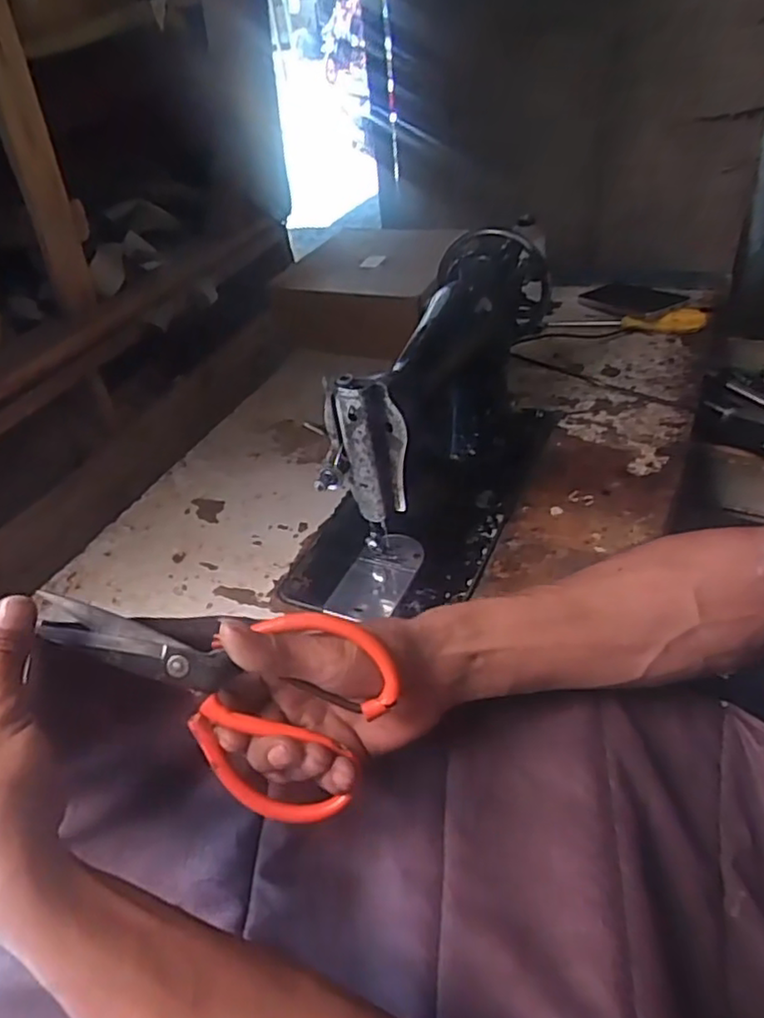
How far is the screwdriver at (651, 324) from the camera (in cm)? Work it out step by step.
Opposite edges: (546, 323), (707, 323)
Real span across the line of sight ≈ 22.9 cm
Apparent span = 707 - 546 = 161 px
Focal length ≈ 640 px
Depth = focal length × real span / apparent span = 640 × 22.9 / 161 = 91.0 cm
